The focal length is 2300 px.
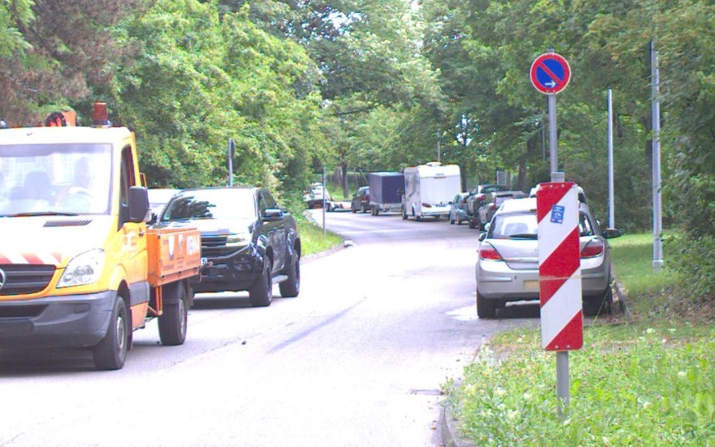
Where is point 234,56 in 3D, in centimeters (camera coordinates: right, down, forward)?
(-292, -393, 5448)

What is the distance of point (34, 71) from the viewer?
41.9 metres

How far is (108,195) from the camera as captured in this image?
22.2m

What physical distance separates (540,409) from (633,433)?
38.7 inches

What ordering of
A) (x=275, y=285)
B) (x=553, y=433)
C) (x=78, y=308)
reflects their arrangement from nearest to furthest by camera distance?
(x=553, y=433) → (x=78, y=308) → (x=275, y=285)

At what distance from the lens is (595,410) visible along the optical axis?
45.6 ft

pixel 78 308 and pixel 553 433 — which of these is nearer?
pixel 553 433

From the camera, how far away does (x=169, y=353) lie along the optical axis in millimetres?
23728

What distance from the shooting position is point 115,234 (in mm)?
21155

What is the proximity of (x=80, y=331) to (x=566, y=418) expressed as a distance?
27.2 feet

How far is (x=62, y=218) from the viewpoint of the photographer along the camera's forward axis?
21.5m

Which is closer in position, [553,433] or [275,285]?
[553,433]

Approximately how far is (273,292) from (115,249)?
13552 millimetres

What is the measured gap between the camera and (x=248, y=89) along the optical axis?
57.3m

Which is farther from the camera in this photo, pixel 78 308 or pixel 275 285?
pixel 275 285

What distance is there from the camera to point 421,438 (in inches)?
593

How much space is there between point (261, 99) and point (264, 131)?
2.51 feet

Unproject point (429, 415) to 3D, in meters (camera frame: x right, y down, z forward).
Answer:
(0.52, 1.38, 16.62)

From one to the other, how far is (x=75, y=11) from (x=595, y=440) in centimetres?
2686

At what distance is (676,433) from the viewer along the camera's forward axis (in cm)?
1313

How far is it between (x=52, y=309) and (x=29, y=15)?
14453mm

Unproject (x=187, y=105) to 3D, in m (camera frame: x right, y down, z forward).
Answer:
(-3.81, -2.63, 51.71)

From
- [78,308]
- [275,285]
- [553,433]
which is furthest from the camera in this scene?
[275,285]
